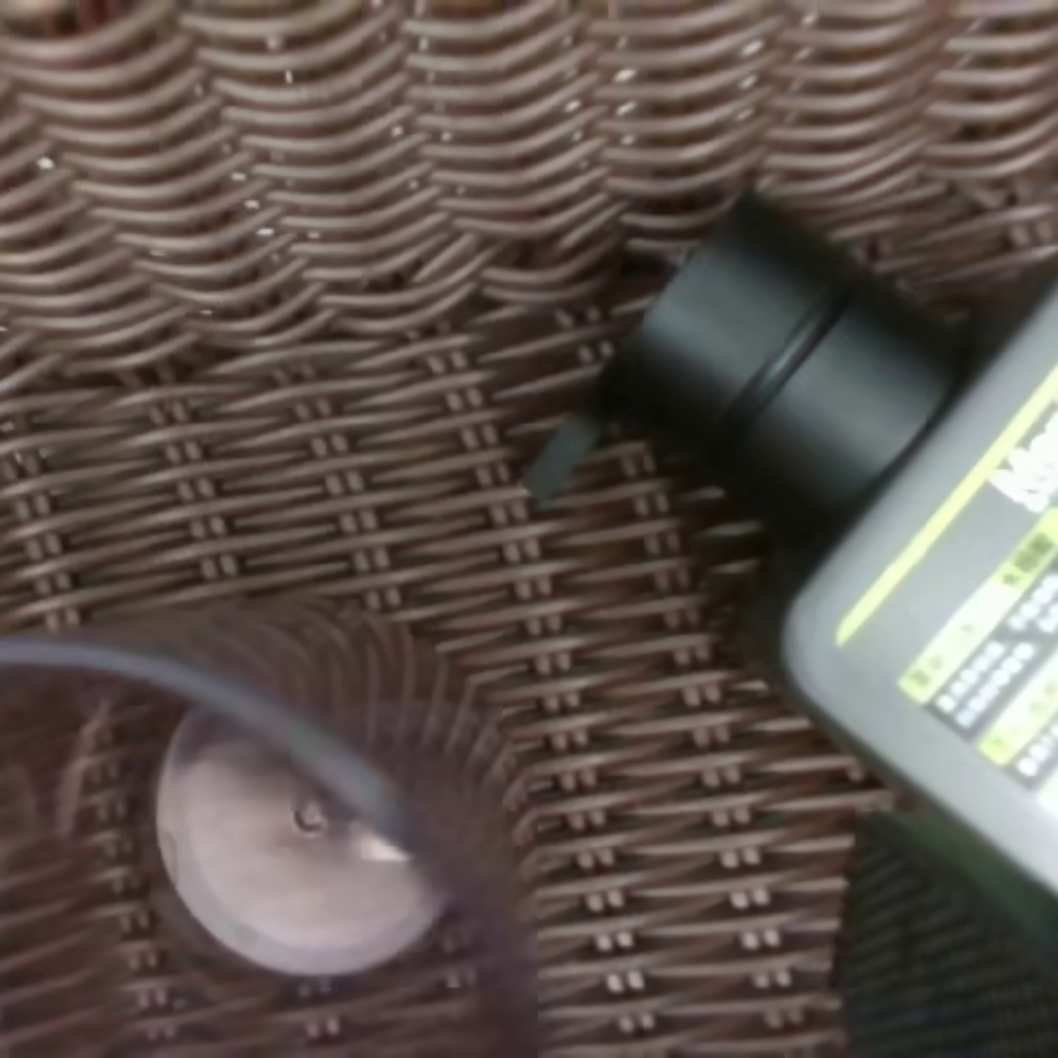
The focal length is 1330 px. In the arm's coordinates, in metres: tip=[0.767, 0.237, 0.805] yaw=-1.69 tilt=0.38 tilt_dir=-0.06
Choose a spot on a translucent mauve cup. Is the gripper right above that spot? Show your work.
Translucent mauve cup: pixel (296, 834)
Spot straight below the gripper: (406, 729)
Error right in the picture ≈ -0.016 m
Error up in the picture ≈ -0.016 m
Picture right, in the arm's axes = (cos(yaw), sin(yaw)) = (cos(-1.69), sin(-1.69)) = (-0.119, -0.993)
Picture up, in the arm's axes = (-sin(yaw), cos(yaw)) = (0.993, -0.119)
Move = error right * picture right + error up * picture up = -0.016 * (-0.119, -0.993) + (-0.016) * (0.993, -0.119) = (-0.014, 0.018) m
Target = tip + move = (0.767, 0.237) + (-0.014, 0.018) = (0.753, 0.255) m
Distance to move = sqrt((-0.014)^2 + 0.018^2) = 0.023 m
Lined up (within 0.02 m)? 0.023 >= 0.02, so no
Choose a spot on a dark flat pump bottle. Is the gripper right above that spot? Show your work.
Dark flat pump bottle: pixel (944, 596)
Spot straight below the gripper: (406, 729)
Error right in the picture ≈ 0.058 m
Error up in the picture ≈ 0.022 m
Picture right, in the arm's axes = (cos(yaw), sin(yaw)) = (cos(-1.69), sin(-1.69)) = (-0.119, -0.993)
Picture up, in the arm's axes = (-sin(yaw), cos(yaw)) = (0.993, -0.119)
Move = error right * picture right + error up * picture up = 0.058 * (-0.119, -0.993) + 0.022 * (0.993, -0.119) = (0.015, -0.060) m
Target = tip + move = (0.767, 0.237) + (0.015, -0.060) = (0.782, 0.177) m
Distance to move = sqrt(0.015^2 + (-0.060)^2) = 0.062 m
Lined up (within 0.02 m)? 0.062 >= 0.02, so no
